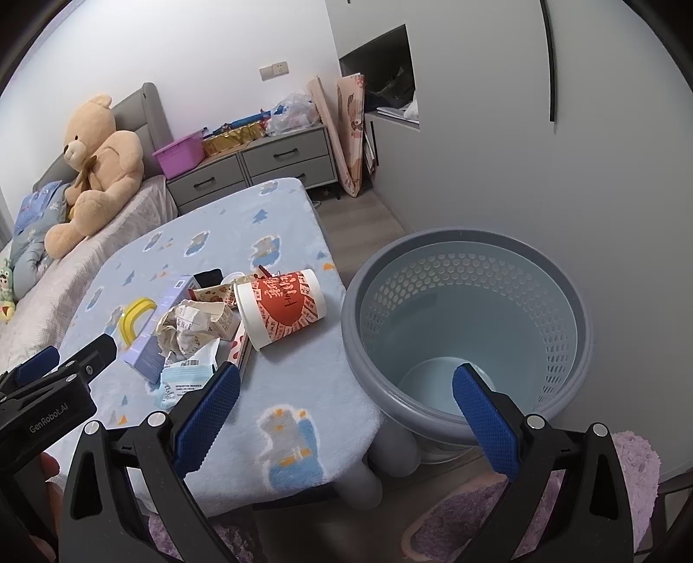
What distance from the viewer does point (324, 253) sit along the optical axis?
37.0cm

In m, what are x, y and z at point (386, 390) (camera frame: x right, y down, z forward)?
(0.029, 0.074, 0.185)

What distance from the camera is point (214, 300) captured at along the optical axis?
1.027 ft

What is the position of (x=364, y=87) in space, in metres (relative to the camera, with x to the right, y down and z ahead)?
(0.093, -1.051, 1.082)

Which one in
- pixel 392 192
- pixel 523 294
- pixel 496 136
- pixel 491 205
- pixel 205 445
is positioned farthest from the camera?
pixel 392 192

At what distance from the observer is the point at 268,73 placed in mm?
1160

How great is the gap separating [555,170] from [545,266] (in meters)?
0.184

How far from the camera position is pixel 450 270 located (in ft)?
1.161

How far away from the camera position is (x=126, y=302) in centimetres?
39.0

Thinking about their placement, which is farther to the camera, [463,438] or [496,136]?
[496,136]

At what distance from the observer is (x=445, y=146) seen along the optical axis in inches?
23.32

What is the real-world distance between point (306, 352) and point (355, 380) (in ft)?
0.194

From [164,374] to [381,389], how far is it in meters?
0.216

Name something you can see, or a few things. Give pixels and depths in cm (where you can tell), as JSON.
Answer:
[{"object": "grey perforated bin", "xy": [468, 329], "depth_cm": 40.5}, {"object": "purple rug", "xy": [477, 511]}, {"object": "cup", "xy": [284, 305], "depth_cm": 23.9}]

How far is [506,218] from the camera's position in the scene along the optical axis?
1.515 feet

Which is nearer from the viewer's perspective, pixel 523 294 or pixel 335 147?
pixel 523 294

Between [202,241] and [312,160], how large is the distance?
3.311 ft

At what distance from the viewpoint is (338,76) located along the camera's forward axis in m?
1.267
